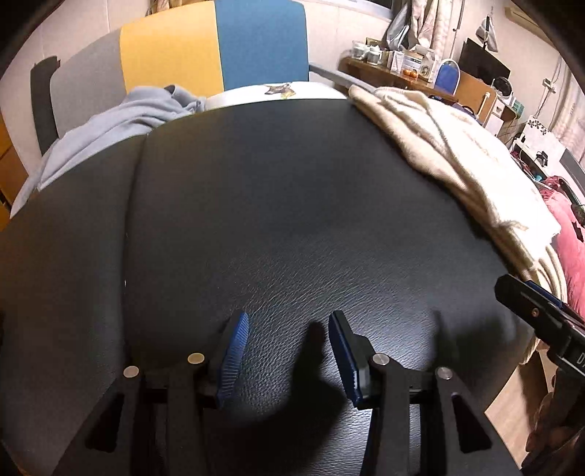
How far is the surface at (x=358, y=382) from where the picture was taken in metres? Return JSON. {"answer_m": 0.067}
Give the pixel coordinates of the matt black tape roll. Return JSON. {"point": null}
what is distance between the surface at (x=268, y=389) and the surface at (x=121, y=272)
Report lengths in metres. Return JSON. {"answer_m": 0.149}
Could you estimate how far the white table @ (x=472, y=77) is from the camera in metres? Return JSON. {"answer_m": null}
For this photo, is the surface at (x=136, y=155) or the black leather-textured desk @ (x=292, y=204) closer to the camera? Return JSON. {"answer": "black leather-textured desk @ (x=292, y=204)"}
